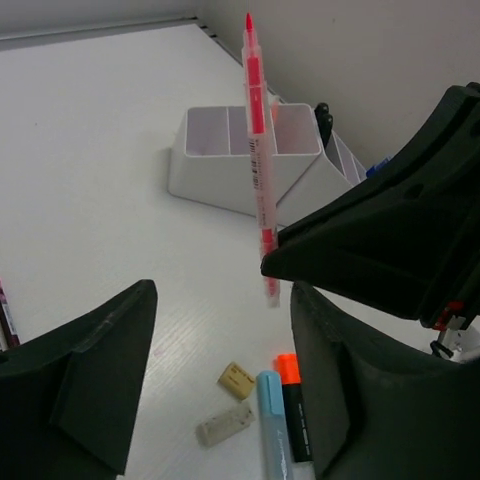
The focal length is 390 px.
the organizer at (210, 170) horizontal side vs hand ... left
L/R offset from the jaws to the pink pen at (257, 107) (m) ... right: 0.014
distance from fingertips to the orange-capped highlighter at (286, 362) (m) ... 0.297
the pink pen at (257, 107) along-axis offset from fingertips (m) ... 0.061
